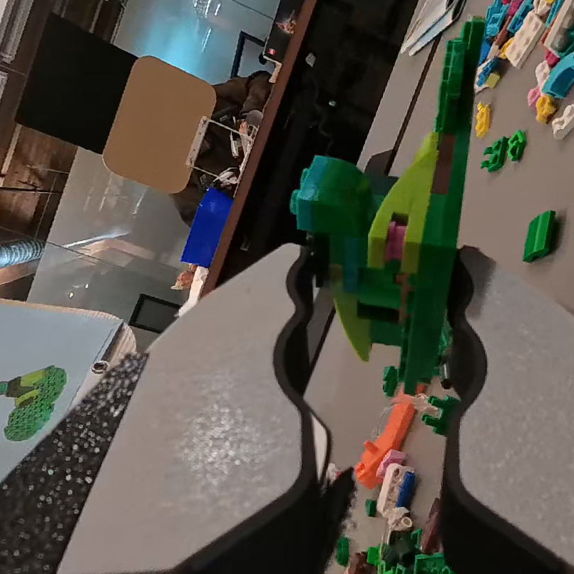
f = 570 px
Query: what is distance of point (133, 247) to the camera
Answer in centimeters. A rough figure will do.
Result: 398 centimeters from the camera.
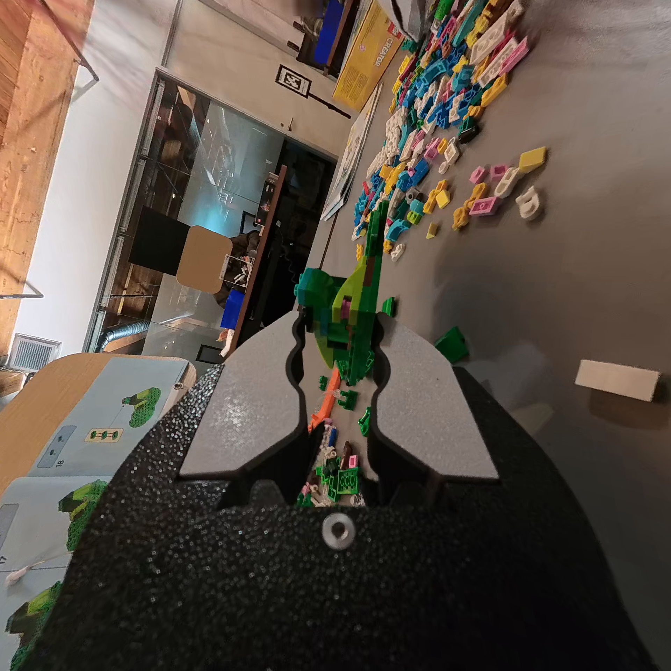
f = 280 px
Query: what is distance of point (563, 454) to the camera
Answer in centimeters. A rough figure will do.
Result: 9 centimeters from the camera.
